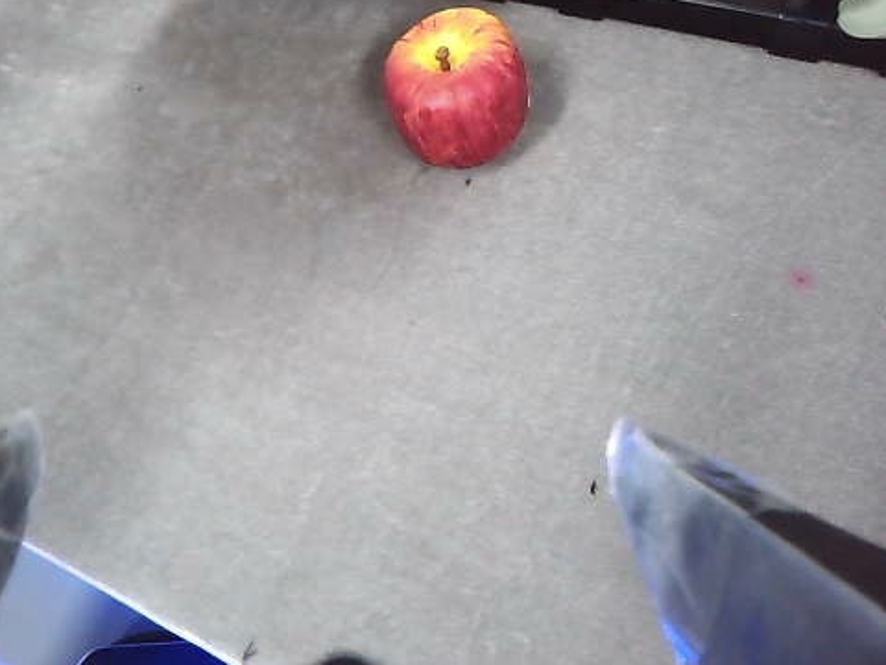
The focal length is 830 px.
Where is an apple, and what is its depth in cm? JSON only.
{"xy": [454, 72], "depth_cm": 38.3}
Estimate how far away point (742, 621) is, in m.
0.100
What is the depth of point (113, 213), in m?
0.472
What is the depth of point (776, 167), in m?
0.397
